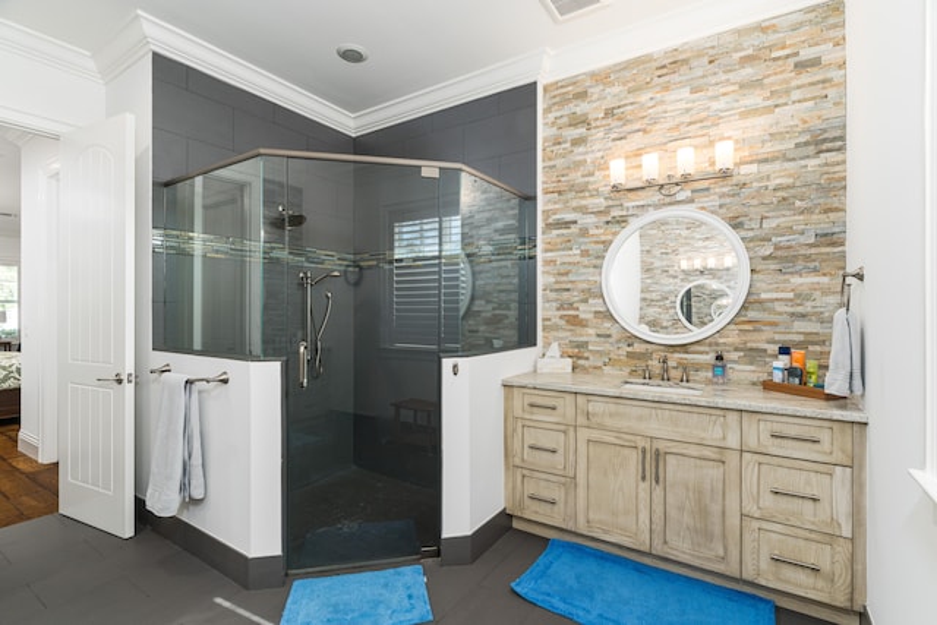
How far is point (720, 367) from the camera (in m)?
2.47
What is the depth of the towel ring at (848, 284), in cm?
215.2
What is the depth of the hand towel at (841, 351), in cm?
186.3
